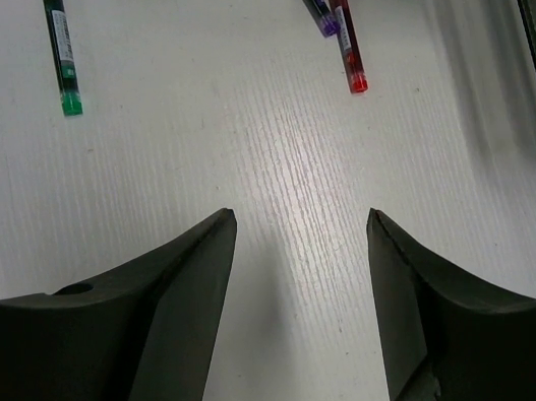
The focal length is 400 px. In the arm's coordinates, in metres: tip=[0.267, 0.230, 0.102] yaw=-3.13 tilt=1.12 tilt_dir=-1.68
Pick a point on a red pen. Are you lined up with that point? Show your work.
Red pen: at (339, 1)
Going straight down, the gripper lands at: (270, 234)
Gap right in the picture ≈ 0.039 m
Gap up in the picture ≈ 0.154 m
Picture right, in the arm's axes = (cos(yaw), sin(yaw)) = (cos(-3.13), sin(-3.13)) = (-1.000, -0.012)
Picture up, in the arm's axes = (-sin(yaw), cos(yaw)) = (0.012, -1.000)
Move = gap right × picture right + gap up × picture up = 0.039 × (-1.000, -0.012) + 0.154 × (0.012, -1.000) = (-0.037, -0.154) m
New position = tip + move = (0.267, 0.230) + (-0.037, -0.154) = (0.230, 0.076) m
Distance to move = √((-0.037)² + (-0.154)²) = 0.158 m
Lined up (within 0.02 m)? 0.158 ≥ 0.02, so no
